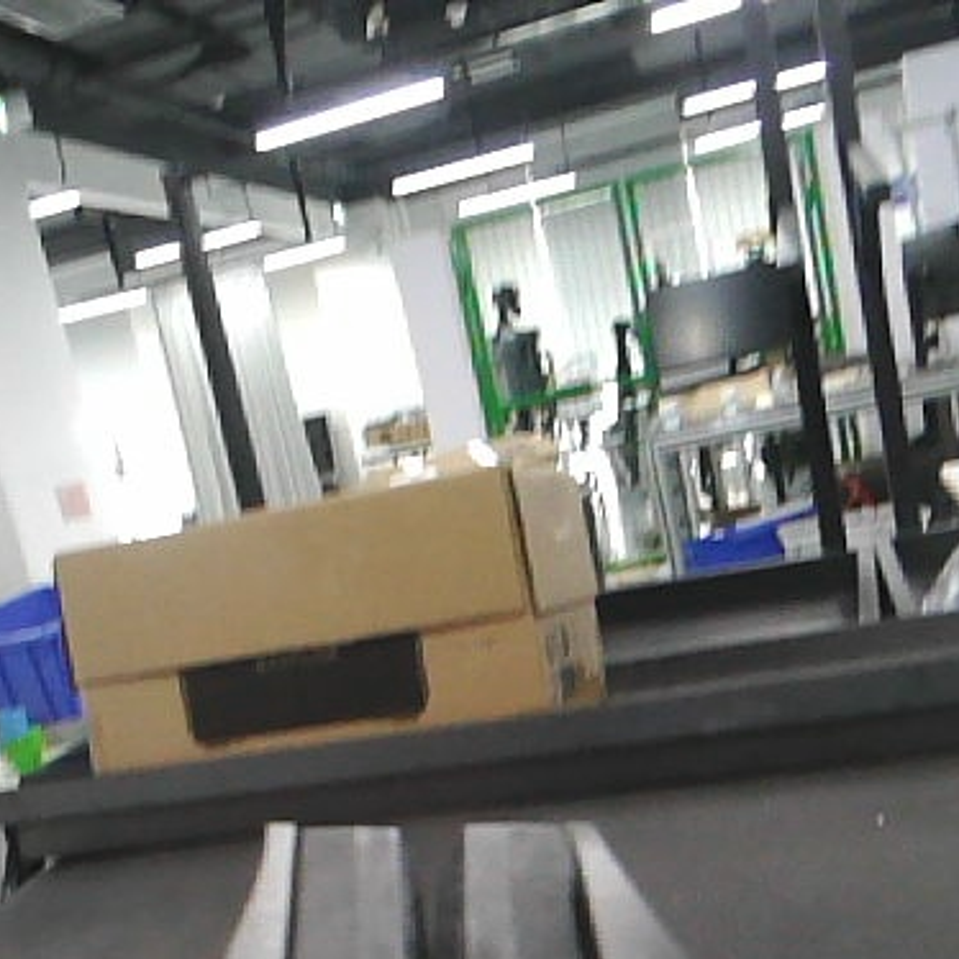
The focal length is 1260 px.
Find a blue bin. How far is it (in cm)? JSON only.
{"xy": [1, 655], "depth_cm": 189.0}
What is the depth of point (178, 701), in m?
1.205
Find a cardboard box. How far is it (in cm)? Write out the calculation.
Pixel: (434, 601)
Edges: (76, 669), (592, 573)
Span in pixels = sqrt((592 - 76)^2 + (669 - 573)^2) = 525 px
Actual span: about 50.5 cm
Distance = focal length * actual span / span in pixels = 1260 * 50.5 / 525 = 121.2 cm
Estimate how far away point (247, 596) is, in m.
1.168
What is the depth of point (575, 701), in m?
1.175
